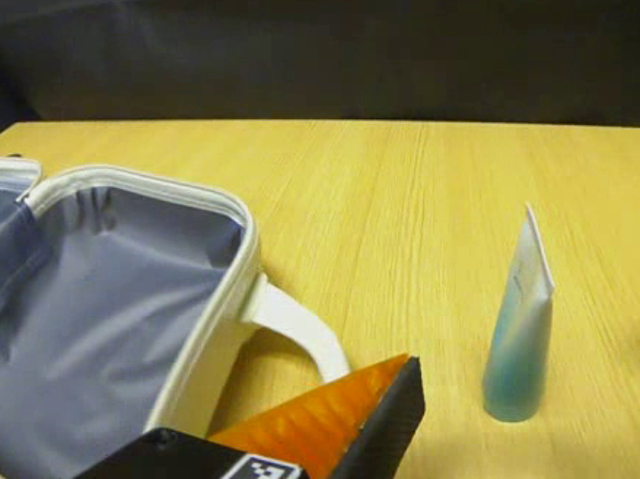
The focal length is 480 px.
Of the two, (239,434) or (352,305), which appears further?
(352,305)

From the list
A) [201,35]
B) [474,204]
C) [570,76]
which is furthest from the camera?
[201,35]

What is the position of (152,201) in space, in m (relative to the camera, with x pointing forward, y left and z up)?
(0.318, 0.124, 0.024)

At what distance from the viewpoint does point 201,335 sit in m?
0.209

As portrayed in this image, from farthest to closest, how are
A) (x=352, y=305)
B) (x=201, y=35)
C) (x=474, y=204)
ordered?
(x=201, y=35)
(x=474, y=204)
(x=352, y=305)

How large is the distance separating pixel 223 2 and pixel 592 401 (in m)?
0.531

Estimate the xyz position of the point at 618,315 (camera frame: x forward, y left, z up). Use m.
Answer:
(0.234, -0.173, -0.059)

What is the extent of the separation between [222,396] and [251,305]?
6.5cm

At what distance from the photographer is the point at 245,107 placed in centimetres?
53.6

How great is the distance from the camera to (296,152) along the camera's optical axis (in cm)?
47.0

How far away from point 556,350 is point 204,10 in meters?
0.509

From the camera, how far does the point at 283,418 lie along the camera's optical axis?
11.7 cm

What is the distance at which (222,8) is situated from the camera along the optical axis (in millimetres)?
461

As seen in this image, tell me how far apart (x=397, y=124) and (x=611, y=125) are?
255mm

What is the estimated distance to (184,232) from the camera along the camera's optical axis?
0.319m

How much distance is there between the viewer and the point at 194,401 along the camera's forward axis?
0.202 meters

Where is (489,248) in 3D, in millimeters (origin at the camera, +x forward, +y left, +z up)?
(308, -118, -8)

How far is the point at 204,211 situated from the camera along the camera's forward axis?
0.988 feet

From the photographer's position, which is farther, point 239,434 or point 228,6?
point 228,6

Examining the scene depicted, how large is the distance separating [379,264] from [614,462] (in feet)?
0.663

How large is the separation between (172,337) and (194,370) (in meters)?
0.079

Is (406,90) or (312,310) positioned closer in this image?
(312,310)

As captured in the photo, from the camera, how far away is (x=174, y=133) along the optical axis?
545 mm
